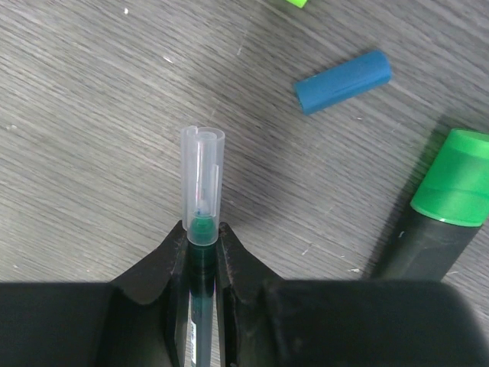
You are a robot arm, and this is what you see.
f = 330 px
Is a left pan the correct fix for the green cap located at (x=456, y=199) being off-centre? no
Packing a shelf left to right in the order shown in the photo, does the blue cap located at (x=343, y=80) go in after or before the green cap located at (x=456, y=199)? before
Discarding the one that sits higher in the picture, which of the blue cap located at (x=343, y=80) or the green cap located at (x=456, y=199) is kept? the green cap
